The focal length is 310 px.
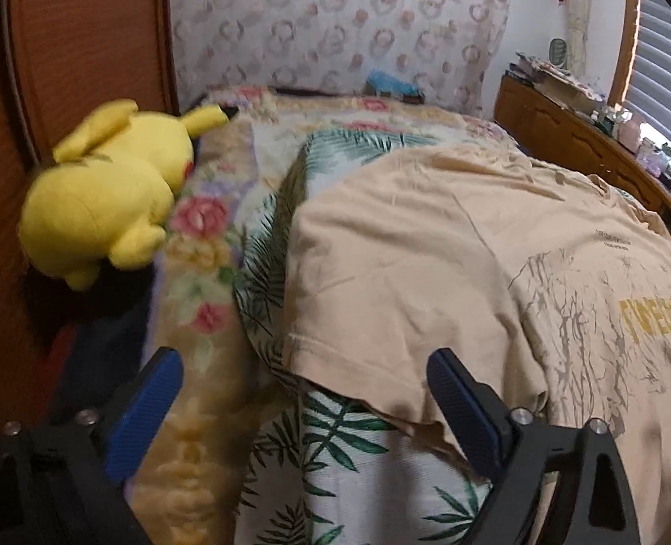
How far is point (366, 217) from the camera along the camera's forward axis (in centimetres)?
20.7

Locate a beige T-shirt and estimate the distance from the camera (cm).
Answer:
(435, 251), 19.3 cm

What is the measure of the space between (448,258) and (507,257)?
47 millimetres

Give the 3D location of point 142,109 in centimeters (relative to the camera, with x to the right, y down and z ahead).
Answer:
(-55.8, -48.2, 69.4)

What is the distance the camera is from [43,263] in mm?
289

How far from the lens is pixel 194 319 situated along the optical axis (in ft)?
1.296

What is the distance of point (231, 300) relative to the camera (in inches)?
17.02

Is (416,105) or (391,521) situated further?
(416,105)

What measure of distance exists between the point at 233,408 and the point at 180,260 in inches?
9.36

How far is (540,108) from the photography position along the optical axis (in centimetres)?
144.8

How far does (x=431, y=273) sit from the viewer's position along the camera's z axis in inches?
7.05

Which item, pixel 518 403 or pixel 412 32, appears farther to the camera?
pixel 412 32

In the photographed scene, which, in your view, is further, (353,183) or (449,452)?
(353,183)

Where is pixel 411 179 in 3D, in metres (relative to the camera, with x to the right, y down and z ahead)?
(0.065, -0.078, 0.249)

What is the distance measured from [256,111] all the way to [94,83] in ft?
2.128

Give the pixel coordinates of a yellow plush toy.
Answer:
[107, 196]

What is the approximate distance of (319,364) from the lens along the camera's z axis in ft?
0.434

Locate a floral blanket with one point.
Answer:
(203, 251)

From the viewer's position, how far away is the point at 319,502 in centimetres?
9.4

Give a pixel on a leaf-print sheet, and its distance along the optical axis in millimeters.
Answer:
[334, 484], 98 millimeters

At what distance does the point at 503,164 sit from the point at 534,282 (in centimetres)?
18.1
